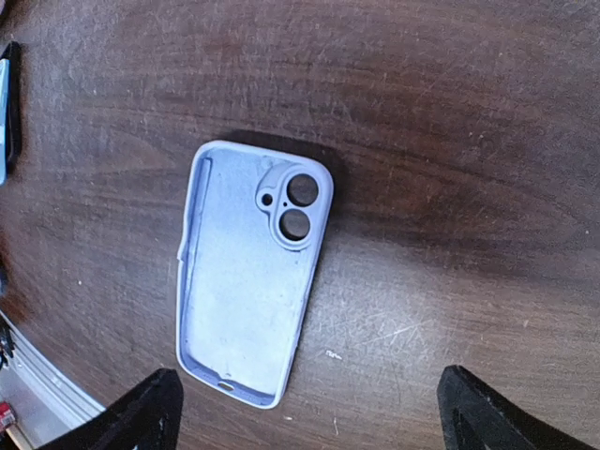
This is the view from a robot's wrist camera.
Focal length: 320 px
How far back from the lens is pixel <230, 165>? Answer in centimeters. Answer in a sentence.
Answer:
Relative to the camera, pixel <230, 165> sits at a depth of 16.2 cm.
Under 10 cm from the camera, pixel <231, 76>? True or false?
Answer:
False.
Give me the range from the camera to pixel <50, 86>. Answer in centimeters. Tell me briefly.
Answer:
The range from the camera to pixel <50, 86> is 21.2 cm.
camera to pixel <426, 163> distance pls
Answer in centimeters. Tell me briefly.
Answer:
From the lens, pixel <426, 163> is about 13.6 cm away.
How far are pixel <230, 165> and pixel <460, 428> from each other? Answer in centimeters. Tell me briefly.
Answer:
Straight-line distance, pixel <230, 165> to pixel <460, 428>: 15.5 cm.
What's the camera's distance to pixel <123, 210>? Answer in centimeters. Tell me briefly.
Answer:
Measured from the camera, pixel <123, 210> is 19.6 cm away.
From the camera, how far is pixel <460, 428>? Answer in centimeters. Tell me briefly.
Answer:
The camera depth at pixel <460, 428> is 7.7 cm.
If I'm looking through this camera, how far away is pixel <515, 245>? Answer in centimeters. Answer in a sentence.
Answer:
Seen from the camera, pixel <515, 245> lies at a depth of 12.8 cm.
